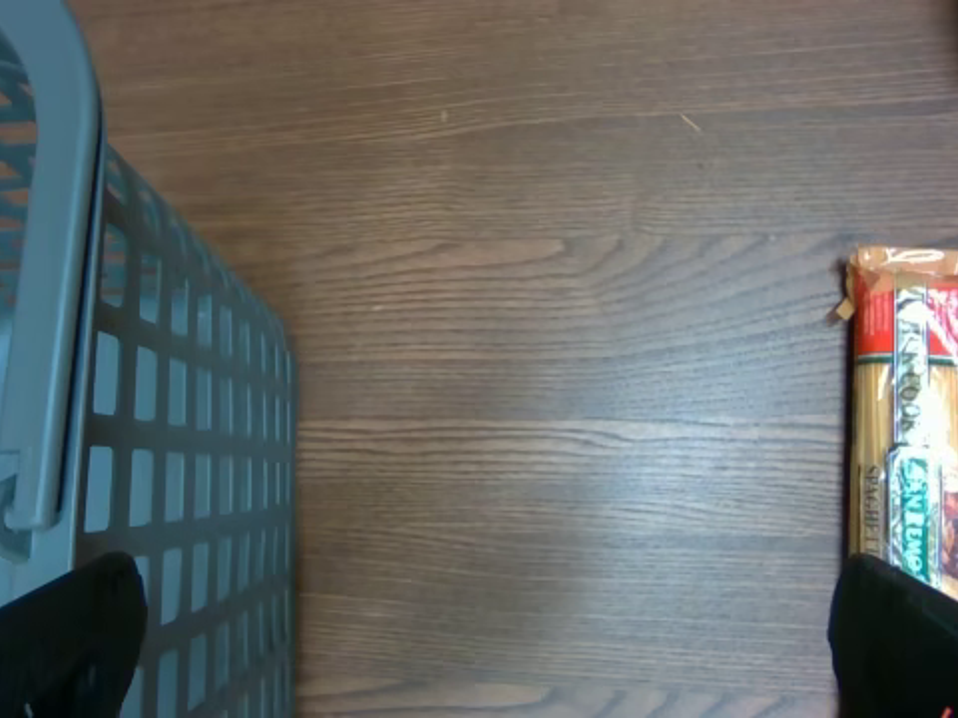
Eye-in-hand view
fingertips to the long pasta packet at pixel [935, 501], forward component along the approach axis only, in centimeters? 21.5 centimeters more.
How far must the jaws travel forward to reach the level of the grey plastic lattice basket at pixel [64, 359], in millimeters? 72 millimeters.
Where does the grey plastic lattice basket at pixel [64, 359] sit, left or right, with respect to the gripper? Left, as far as I can tell.
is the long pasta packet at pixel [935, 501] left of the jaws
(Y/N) N
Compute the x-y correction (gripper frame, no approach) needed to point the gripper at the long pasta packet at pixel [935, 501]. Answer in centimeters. Move 25.3 centimeters to the right and 15.4 centimeters down.
